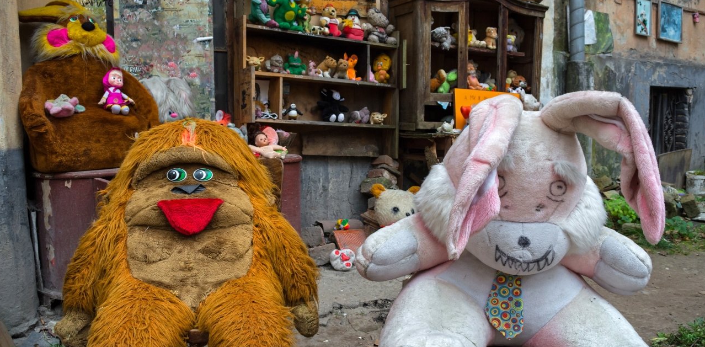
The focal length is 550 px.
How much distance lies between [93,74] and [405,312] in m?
2.41

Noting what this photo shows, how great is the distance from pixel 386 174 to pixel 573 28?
331 cm

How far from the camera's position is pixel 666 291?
153 inches

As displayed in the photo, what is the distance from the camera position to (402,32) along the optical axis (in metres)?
5.35

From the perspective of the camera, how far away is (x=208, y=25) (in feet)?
13.5

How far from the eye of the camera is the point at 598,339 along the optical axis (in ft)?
5.86

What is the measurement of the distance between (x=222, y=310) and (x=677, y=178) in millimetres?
7739

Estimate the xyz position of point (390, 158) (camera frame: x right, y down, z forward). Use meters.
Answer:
(0.37, -0.15, 5.40)

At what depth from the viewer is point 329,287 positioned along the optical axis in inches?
151

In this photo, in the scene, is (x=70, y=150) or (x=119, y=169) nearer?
(x=119, y=169)

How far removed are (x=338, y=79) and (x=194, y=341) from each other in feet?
11.1

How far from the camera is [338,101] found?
5.15 m

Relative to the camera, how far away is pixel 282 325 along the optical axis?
1860 mm

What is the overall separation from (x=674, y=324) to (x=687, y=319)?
0.16 meters

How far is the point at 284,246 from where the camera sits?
6.98ft

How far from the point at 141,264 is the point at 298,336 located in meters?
1.26

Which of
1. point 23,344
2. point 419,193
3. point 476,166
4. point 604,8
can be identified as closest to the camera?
point 476,166

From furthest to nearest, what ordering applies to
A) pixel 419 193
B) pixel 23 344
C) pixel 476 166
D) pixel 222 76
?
pixel 222 76, pixel 23 344, pixel 419 193, pixel 476 166

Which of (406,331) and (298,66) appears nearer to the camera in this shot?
(406,331)

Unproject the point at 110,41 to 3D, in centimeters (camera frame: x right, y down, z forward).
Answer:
(-145, -79, 326)

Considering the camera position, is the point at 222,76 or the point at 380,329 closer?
the point at 380,329

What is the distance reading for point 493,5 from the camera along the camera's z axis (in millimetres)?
5653

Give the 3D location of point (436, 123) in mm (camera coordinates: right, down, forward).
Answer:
(802, -476, 5255)
